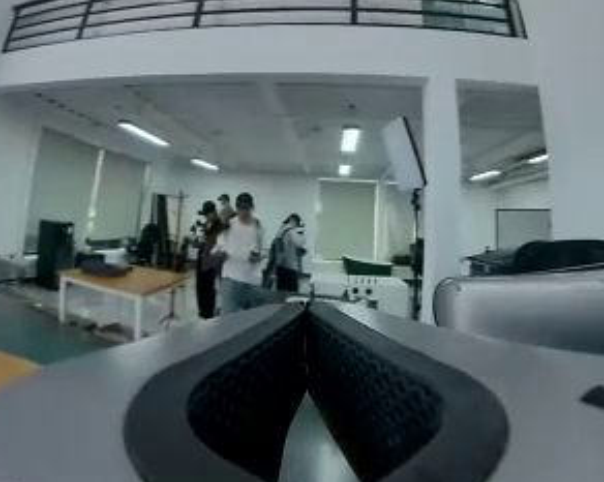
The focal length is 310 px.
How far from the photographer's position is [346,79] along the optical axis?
6.935ft

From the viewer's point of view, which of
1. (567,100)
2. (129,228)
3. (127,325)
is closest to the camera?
(567,100)

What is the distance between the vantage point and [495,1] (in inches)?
79.48

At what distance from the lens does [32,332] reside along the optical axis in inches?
92.66

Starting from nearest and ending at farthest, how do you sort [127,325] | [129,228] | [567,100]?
[567,100]
[127,325]
[129,228]

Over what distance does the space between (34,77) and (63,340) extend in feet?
8.467

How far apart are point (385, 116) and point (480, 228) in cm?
367.5

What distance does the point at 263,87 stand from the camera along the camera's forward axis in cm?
255.6

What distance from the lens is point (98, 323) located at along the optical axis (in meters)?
3.101

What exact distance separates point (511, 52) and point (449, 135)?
905 millimetres

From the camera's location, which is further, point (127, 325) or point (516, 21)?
point (127, 325)

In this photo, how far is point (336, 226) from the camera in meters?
6.851

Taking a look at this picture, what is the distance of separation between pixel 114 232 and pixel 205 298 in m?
3.157

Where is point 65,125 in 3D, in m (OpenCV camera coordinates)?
(-3.773, -1.623, 4.011)

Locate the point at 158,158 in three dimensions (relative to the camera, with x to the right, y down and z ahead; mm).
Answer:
(-3271, -1755, 6538)

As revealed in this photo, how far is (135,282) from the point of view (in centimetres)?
280.3

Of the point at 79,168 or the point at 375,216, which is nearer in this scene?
the point at 79,168

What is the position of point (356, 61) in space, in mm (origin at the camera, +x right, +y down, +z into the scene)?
(408, -1283, 1985)

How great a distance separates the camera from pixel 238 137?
4.638 meters

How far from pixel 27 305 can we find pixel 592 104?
5.341 metres

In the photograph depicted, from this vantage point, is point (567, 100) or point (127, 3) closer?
point (567, 100)

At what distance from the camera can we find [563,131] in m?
1.685

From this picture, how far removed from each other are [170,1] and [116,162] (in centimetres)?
405.4
